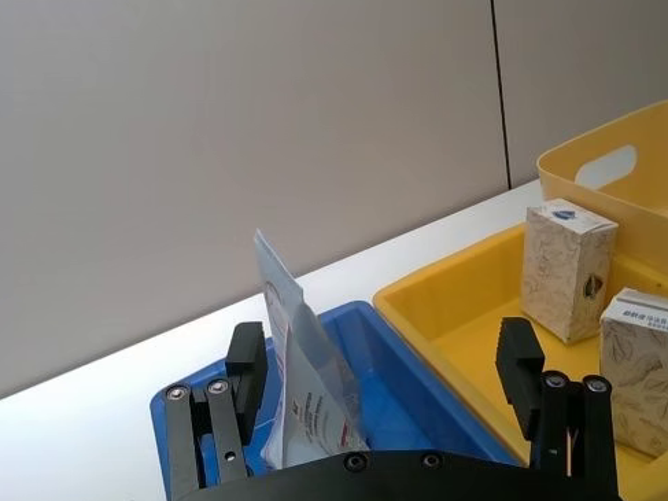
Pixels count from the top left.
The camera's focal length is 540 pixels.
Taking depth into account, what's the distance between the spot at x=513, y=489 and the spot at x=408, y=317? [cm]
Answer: 33.5 centimetres
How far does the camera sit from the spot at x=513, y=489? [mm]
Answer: 114 millimetres
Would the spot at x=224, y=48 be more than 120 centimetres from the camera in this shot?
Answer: No
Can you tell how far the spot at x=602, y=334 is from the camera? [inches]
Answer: 11.9 inches
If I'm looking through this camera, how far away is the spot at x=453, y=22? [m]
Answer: 0.592 metres
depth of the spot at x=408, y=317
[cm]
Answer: 44.9 centimetres
